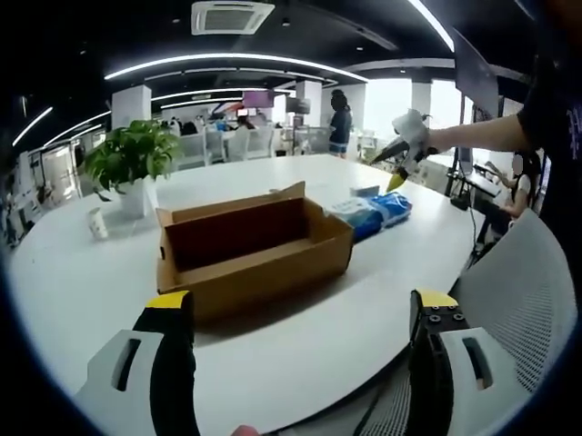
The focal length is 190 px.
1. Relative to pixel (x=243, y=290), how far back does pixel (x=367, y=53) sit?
about 311 cm
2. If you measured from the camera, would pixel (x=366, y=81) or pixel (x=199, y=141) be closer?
pixel (x=199, y=141)
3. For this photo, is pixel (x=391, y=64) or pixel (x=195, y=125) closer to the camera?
pixel (x=195, y=125)
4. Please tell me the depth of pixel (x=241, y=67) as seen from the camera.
about 411 cm
